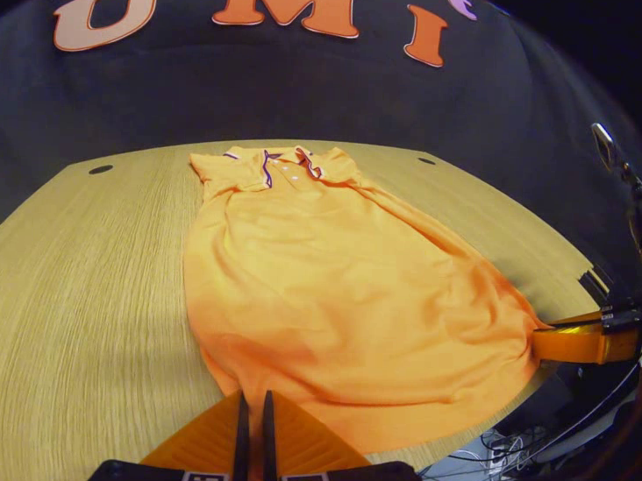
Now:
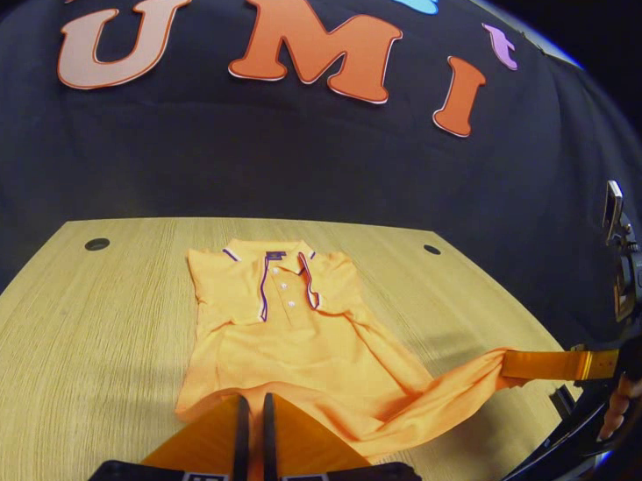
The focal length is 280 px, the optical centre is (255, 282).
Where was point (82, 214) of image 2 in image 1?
[83, 157]
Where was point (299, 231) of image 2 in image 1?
[295, 144]
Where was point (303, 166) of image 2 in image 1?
[290, 91]
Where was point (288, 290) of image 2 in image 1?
[290, 171]
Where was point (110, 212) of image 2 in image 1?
[110, 151]
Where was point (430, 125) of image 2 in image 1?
[403, 56]
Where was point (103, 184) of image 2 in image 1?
[103, 124]
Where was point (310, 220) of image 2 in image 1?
[304, 139]
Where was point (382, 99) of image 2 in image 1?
[354, 34]
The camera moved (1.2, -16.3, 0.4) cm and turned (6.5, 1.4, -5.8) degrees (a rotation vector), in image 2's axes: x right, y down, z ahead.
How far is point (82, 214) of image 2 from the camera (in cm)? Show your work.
Same point in image 1: (83, 157)
Lens distortion: too large to triangulate
Depth ~ 60.7 cm
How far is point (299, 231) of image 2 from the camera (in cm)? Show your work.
Same point in image 1: (295, 144)
Lens distortion: too large to triangulate
Depth ~ 65.5 cm
